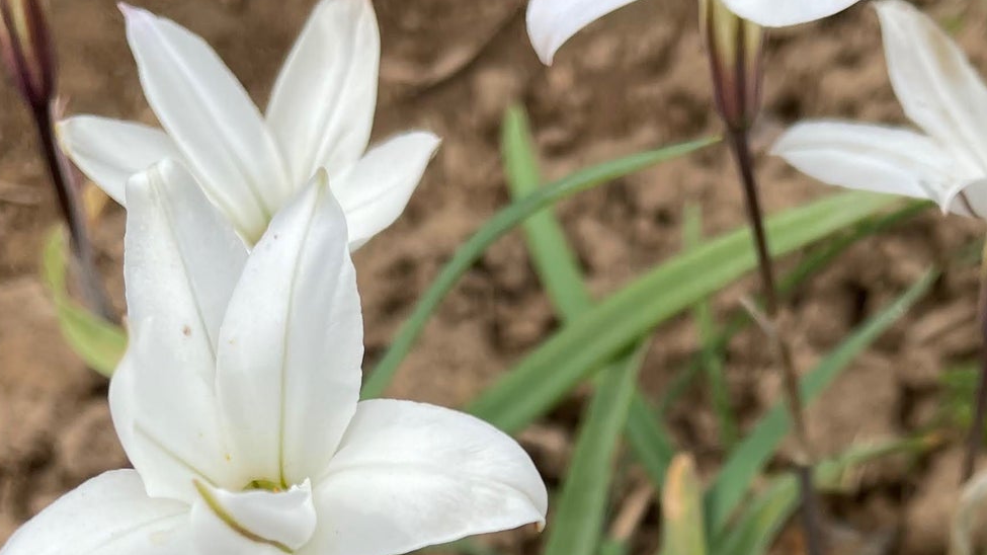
depth to the flower stem seen at (x=793, y=411) ... 183 millimeters
camera-to-narrow grass-like leaf seen at (x=663, y=302) distance ... 197 millimeters
depth reading for the white flower seen at (x=246, y=433) ... 140 millimeters
measured depth of the spot at pixel (x=448, y=43) ... 264 millimeters
estimated depth of the spot at pixel (x=491, y=457) ... 135 millimeters
estimated depth of the spot at pixel (x=476, y=335) ... 241 millimeters
Distance (the narrow grass-like leaf seen at (x=663, y=302), the flower stem seen at (x=793, y=411)) ... 23 millimeters
